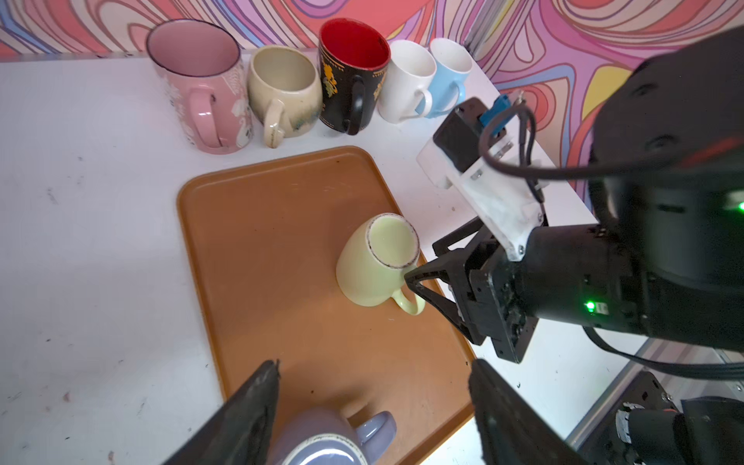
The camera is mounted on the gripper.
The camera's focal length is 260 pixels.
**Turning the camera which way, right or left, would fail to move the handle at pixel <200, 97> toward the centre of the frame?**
Right

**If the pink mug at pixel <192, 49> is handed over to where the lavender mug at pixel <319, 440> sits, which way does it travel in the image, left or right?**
Right

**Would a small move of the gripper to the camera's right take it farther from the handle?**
Yes

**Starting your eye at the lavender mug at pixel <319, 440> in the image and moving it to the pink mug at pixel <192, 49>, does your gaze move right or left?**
Left

